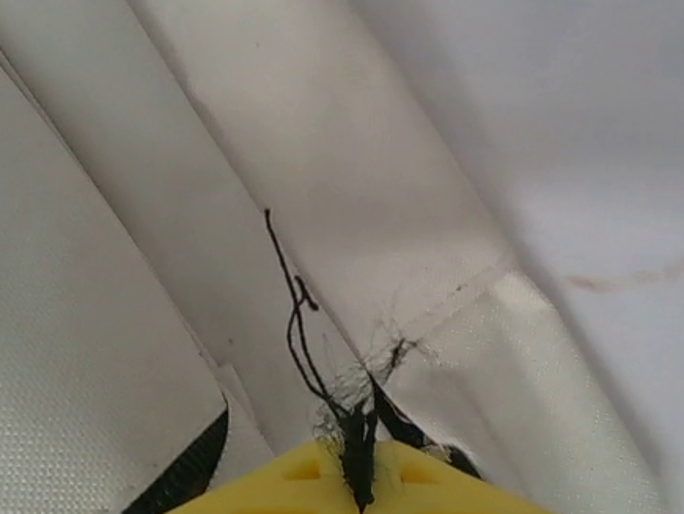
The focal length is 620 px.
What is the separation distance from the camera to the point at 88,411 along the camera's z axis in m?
0.127

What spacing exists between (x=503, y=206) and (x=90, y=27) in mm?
122

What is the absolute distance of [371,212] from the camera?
15.9 cm

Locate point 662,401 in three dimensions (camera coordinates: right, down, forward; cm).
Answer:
(8.4, 3.8, 15.8)

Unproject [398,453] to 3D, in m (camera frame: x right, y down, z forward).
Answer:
(0.008, 0.027, 0.086)

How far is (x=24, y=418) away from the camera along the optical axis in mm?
121

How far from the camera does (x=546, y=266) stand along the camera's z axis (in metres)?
0.162

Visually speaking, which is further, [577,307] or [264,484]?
[577,307]

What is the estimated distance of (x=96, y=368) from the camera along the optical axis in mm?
133

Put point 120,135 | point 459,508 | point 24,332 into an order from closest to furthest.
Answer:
point 459,508 < point 24,332 < point 120,135

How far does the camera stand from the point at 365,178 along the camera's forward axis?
159 millimetres

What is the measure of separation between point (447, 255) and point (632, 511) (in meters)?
0.079

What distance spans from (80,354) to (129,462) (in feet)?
0.084

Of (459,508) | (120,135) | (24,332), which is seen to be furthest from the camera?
(120,135)

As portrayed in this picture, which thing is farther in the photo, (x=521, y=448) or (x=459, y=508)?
(x=521, y=448)

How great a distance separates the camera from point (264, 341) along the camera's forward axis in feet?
0.565

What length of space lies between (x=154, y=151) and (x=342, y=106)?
0.054 m

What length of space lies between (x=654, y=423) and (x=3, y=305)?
0.158 m

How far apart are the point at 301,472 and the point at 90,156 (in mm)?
126

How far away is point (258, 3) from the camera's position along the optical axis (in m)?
0.157

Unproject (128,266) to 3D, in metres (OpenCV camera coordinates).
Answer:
(-0.054, 0.002, 0.158)

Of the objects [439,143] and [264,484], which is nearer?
[264,484]

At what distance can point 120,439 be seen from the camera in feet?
0.417
